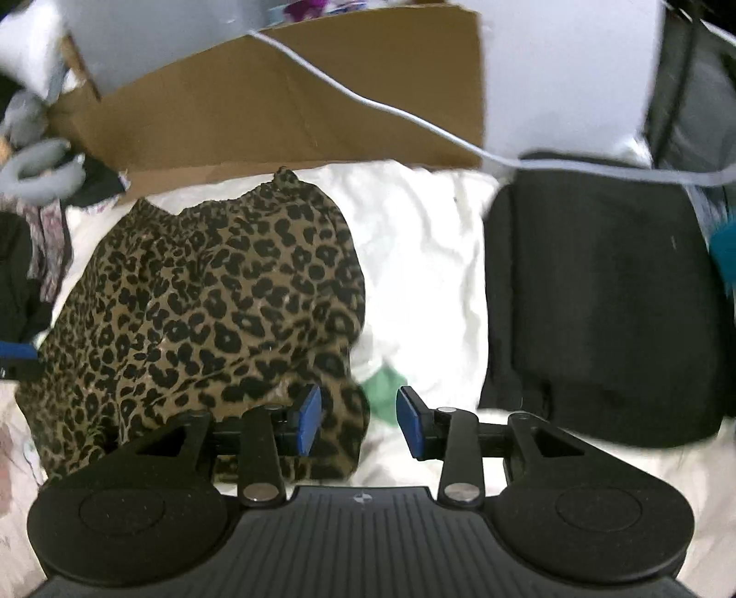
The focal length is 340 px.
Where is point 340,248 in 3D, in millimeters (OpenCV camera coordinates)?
(-22, -59, 304)

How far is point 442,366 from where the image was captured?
234 millimetres

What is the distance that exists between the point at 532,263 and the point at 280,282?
0.211 meters

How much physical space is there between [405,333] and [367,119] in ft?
0.912

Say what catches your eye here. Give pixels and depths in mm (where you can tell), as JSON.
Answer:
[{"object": "garment", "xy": [206, 313], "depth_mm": 282}, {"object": "black bag", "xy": [603, 299], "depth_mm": 198}, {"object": "sheet", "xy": [423, 258], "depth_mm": 287}, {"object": "green scrap", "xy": [384, 391], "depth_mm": 237}, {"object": "white cable", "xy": [414, 120]}]

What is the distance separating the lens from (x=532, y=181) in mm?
260

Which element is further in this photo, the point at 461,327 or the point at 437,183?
the point at 437,183

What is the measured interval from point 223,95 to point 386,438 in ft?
1.700

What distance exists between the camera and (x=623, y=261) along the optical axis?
20.3 cm

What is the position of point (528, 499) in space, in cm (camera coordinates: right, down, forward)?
(3.2, 3.6, 5.4)

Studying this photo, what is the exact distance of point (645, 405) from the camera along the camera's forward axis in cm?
16.0

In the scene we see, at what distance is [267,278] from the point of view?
0.994 feet

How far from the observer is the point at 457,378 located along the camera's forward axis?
0.740 ft

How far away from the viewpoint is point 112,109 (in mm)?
514

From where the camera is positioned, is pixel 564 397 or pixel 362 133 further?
pixel 362 133

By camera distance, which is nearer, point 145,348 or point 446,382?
point 446,382

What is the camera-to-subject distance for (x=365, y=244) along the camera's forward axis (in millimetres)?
311

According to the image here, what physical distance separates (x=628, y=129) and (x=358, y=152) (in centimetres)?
34.9
